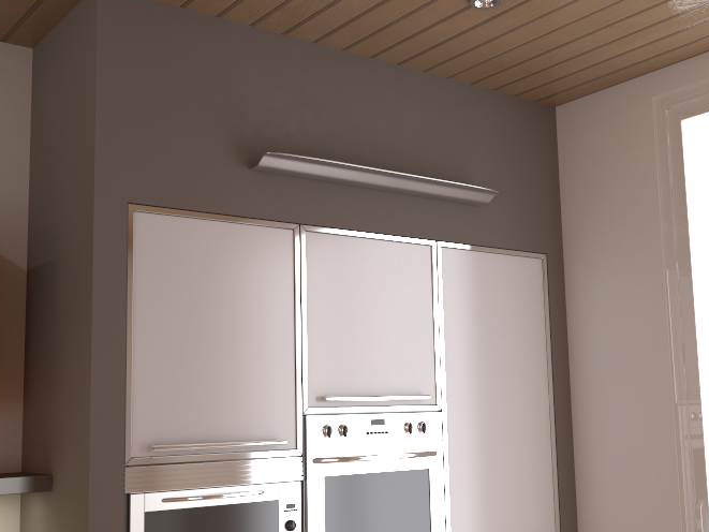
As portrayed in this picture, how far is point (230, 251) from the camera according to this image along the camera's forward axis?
120 inches

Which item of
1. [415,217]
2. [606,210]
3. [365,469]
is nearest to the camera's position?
[365,469]

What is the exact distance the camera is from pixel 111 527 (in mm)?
2697

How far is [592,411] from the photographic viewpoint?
3766 mm

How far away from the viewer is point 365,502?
3.20m

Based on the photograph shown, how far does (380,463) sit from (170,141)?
1.28 m

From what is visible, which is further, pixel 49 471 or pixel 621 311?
pixel 621 311

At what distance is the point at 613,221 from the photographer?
12.3ft

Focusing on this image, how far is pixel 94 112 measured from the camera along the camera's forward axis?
9.36 feet

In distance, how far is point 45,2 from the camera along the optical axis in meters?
3.03

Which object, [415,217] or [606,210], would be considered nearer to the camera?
[415,217]

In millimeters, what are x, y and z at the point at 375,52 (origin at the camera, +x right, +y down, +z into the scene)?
(79, -769, 3439)

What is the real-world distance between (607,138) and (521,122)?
0.36 meters

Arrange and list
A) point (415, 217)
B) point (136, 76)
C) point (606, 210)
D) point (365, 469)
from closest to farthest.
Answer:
point (136, 76) → point (365, 469) → point (415, 217) → point (606, 210)

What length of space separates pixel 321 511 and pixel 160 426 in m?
0.62

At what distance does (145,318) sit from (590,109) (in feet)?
6.78

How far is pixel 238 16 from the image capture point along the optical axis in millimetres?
3138

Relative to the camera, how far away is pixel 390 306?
3.40 metres

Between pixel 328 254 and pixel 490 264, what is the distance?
2.52 ft

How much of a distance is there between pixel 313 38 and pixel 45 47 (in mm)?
894

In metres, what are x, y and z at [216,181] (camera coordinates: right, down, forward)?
(-0.43, -0.27, 3.05)

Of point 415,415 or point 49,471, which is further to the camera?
point 415,415

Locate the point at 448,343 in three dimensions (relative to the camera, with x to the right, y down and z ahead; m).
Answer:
(0.35, 0.29, 3.53)
